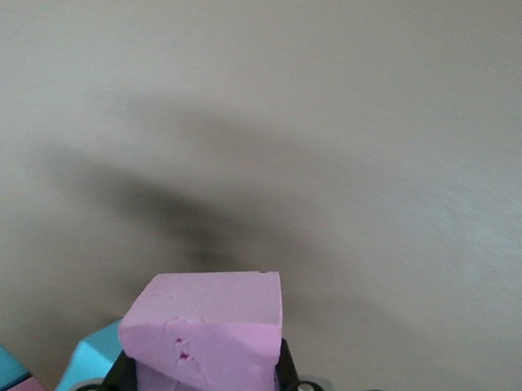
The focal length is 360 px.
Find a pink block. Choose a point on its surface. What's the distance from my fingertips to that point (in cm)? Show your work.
Where the fingertips would meet: pixel (207, 354), depth ~ 16.4 cm
Pink block: pixel (205, 328), depth ~ 13.0 cm
Ahead = object depth - fingertip depth = 13.0 - 16.4 = -3.4 cm
Right of the fingertips ~ 0.1 cm
Down from the fingertips ~ -2.1 cm
Straight-line distance = sqrt(ahead**2 + right**2 + down**2) = sqrt((-3.4)**2 + 0.1**2 + (-2.1)**2) = 4.0 cm
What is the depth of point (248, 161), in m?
0.297
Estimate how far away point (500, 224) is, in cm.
24.9
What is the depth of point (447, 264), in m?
0.259
